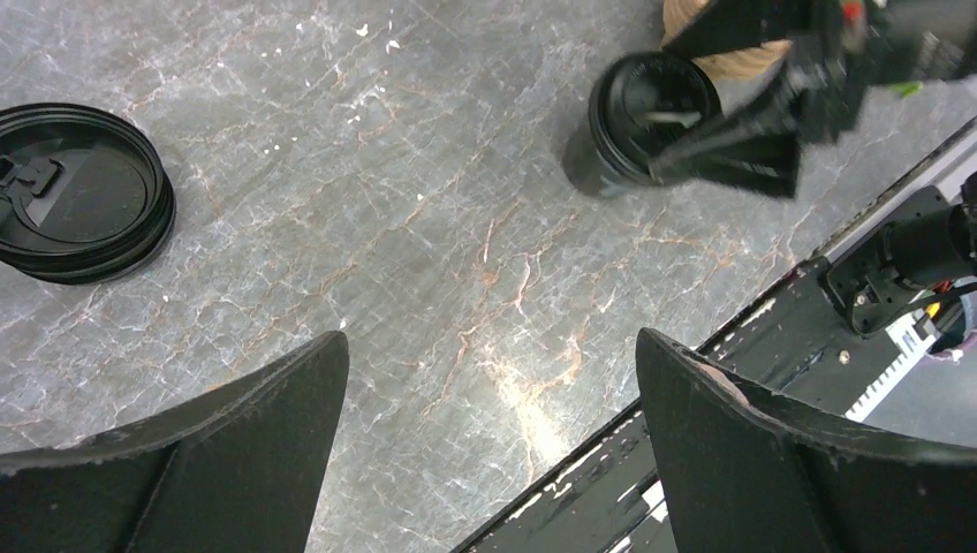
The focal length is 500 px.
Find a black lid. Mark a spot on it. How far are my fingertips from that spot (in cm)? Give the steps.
Where the fingertips would meet: at (489, 340), depth ~ 14.9 cm
Black lid: at (81, 190), depth ~ 27.1 cm
Forward = object depth - fingertip depth = 27.1 - 14.9 = 12.2 cm
Right of the fingertips ~ -22.6 cm
Down from the fingertips ~ -6.7 cm
Total distance = sqrt(forward**2 + right**2 + down**2) = sqrt(12.2**2 + (-22.6)**2 + (-6.7)**2) = 26.5 cm
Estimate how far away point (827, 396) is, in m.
0.42
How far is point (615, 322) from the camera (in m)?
0.38
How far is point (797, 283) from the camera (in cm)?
44.0
